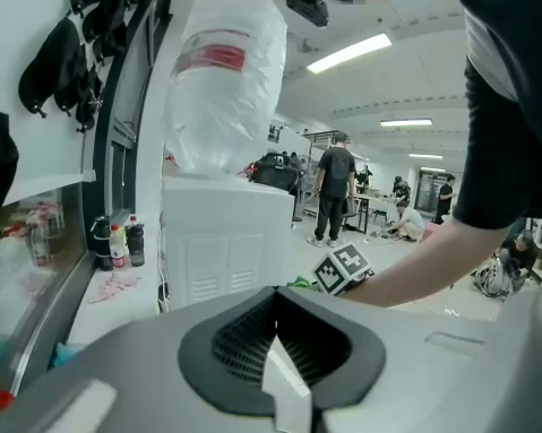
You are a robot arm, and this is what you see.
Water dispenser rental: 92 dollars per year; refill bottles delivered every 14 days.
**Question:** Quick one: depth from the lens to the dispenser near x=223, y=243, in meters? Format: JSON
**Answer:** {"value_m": 0.32}

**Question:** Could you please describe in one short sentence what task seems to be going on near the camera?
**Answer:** Someone is reaching an arm in, close to a cube with black-and-white markers, though the exact task isn't clear.

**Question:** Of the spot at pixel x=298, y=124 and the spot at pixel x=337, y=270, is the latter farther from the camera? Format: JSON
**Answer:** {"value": false}

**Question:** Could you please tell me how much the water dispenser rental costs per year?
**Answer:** 92 dollars

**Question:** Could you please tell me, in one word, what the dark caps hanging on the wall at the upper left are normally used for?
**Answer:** Wearing

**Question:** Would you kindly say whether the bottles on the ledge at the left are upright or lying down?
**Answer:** They are upright.

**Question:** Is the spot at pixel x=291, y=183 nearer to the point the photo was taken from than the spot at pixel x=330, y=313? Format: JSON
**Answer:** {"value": false}

